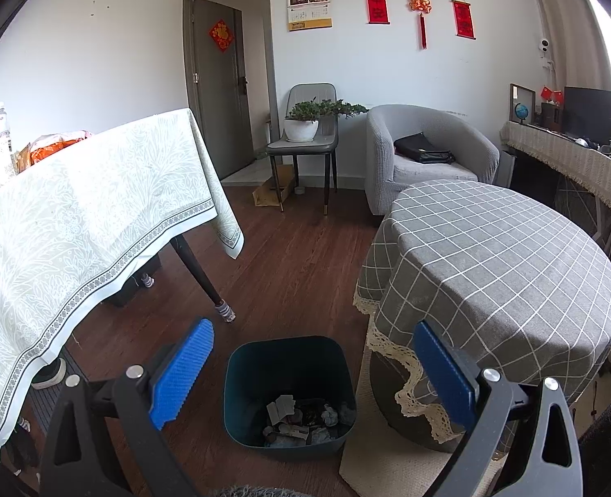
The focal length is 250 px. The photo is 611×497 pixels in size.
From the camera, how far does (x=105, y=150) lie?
31.8cm

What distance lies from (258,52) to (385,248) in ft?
9.680

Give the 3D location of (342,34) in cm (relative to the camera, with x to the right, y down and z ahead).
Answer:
(24.5, -149.6, 127.3)

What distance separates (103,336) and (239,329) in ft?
2.181

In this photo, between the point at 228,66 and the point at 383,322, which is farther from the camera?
the point at 228,66

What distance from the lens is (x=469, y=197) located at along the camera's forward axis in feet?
1.404

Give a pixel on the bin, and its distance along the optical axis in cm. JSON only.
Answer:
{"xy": [291, 391], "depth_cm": 58.7}

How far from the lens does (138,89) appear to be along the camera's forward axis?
1.302 metres

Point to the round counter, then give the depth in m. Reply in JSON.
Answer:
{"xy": [498, 264], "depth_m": 0.248}

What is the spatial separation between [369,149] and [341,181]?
69.5cm

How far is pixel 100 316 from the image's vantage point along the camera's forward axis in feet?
2.934

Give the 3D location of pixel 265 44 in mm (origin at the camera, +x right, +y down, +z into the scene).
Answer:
(-311, -1549, 1427)

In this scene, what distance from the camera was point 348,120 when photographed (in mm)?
1596

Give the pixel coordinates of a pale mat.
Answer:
(379,461)

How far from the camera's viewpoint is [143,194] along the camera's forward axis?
1.413ft

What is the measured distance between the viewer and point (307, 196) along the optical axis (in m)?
1.835

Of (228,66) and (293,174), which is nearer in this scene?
(293,174)

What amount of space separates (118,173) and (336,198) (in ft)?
5.013

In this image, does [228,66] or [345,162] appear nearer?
[345,162]

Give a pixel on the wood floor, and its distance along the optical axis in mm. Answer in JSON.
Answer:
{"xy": [272, 273], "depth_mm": 1118}

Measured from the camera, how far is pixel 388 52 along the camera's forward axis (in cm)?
126.4
